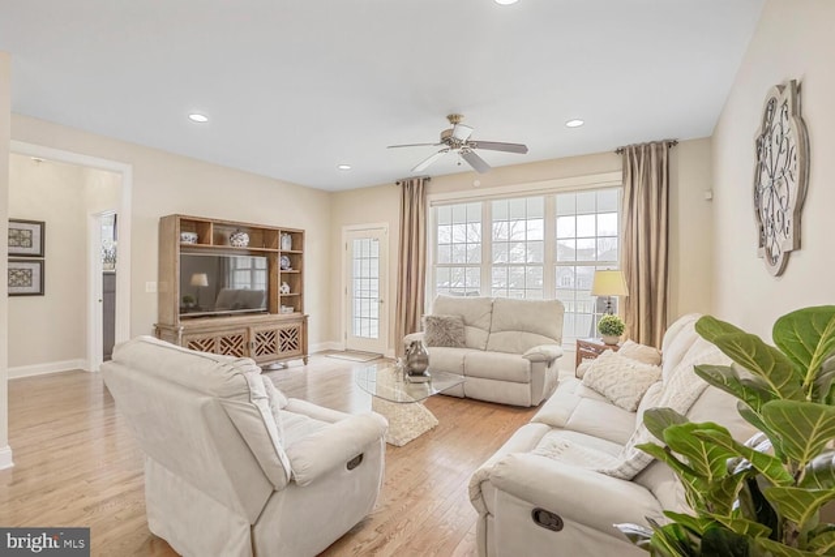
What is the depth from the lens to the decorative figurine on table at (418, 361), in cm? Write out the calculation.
Edge pixels: (416, 339), (417, 382)
Actual size parallel to the image plane ≈ 35.6 cm
Size in the image = √((417 - 416)² + (382 - 339)²) = 43 px
Focal length ≈ 400 px
Depth = focal length · actual size / size in the image = 400 · 35.6 / 43 = 331.2 cm
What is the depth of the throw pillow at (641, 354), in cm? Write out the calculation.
Edge pixels: (619, 346), (661, 359)
Actual size parallel to the image plane ≈ 33.3 cm
Size in the image = √((661 - 619)² + (359 - 346)²) = 44 px
Depth = focal length · actual size / size in the image = 400 · 33.3 / 44 = 302.7 cm
